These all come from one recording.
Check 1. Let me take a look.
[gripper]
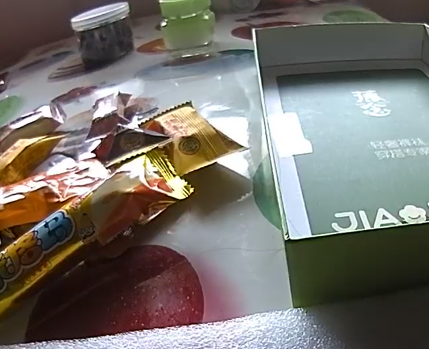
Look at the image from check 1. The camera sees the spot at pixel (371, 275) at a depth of 5.0 inches.
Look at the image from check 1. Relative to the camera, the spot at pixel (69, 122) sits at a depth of 12.9 inches.
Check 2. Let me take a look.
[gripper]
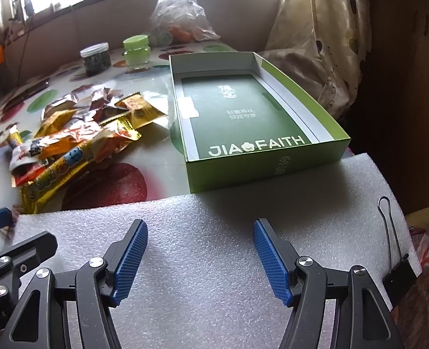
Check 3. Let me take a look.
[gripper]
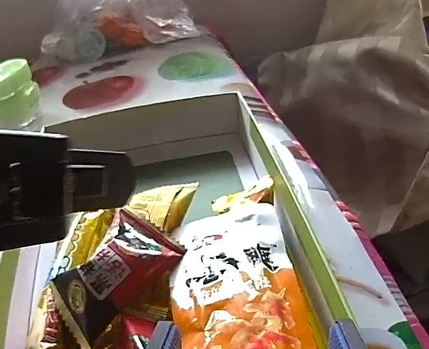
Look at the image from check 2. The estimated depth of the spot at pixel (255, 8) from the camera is 21.2 inches.
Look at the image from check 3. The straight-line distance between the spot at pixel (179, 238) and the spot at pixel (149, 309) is 1.6 inches.
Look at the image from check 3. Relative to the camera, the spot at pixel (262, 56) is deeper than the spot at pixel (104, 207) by 22.3 inches.
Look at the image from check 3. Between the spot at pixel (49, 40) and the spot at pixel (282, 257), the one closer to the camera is the spot at pixel (282, 257).
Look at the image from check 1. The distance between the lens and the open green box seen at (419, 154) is 8.0 inches.
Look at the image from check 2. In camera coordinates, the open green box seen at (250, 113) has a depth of 8.7 inches.
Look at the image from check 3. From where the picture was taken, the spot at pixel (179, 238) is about 7.2 inches away.
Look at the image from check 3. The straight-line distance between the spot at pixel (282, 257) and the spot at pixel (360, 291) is 2.0 inches.
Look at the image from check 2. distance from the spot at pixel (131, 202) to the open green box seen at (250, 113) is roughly 6.4 inches
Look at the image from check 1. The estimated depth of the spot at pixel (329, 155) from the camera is 8.4 inches.
